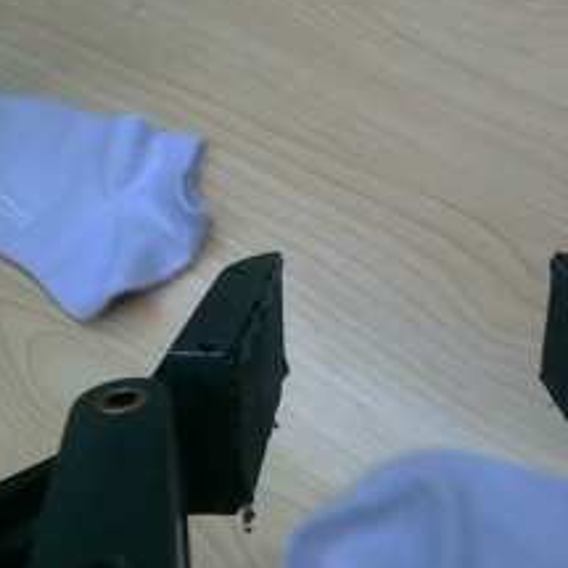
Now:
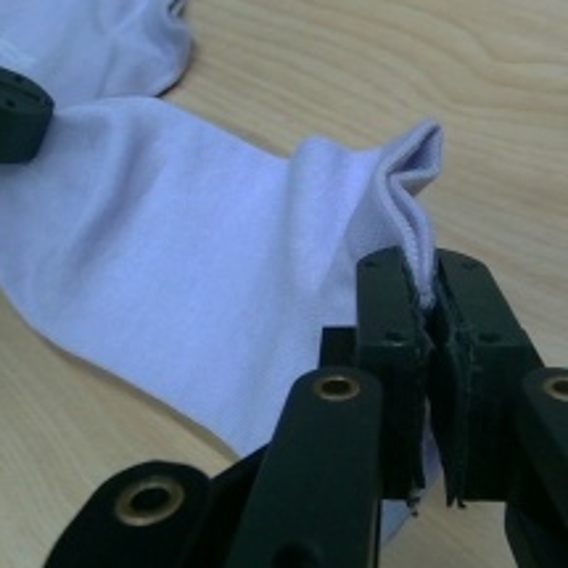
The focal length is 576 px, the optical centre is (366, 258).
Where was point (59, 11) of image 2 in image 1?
[60, 160]
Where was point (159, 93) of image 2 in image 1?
[172, 277]
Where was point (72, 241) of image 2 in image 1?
hidden
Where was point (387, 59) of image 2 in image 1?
[418, 263]
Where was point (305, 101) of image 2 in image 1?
[331, 306]
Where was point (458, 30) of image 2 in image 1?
[492, 237]
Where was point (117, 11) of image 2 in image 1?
[126, 173]
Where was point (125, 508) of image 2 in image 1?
on the gripper
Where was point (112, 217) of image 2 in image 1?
hidden
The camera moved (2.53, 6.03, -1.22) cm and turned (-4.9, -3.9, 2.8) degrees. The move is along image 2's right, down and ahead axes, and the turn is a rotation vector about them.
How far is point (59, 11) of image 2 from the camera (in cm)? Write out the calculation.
Match in image 1: (60, 160)
Lens distortion: small
Without the rotation = (60, 160) rotated by (4.9, 3.9, -2.8) degrees = (98, 127)
Shift in y = 127 - 11 = 116 px
Pixels from centre = 127 - 258 = -131 px
Depth = (focal length × move down - pixels from centre × move ahead) / shift = (576 × 6.03 - (-131) × (-1.22)) / 116 = (3473.28 - 159.82) / 116 = 3313.46 / 116 = 28.6 cm
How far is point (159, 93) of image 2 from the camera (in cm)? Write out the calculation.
Match in image 1: (172, 277)
Lens distortion: small
Without the rotation = (172, 277) rotated by (4.9, 3.9, -2.8) degrees = (215, 236)
Shift in y = 236 - 93 = 143 px
Pixels from centre = 236 - 258 = -22 px
Depth = (focal length × move down - pixels from centre × move ahead) / shift = (576 × 6.03 - (-22) × (-1.22)) / 143 = (3473.28 - 26.84) / 143 = 3446.44 / 143 = 24.1 cm
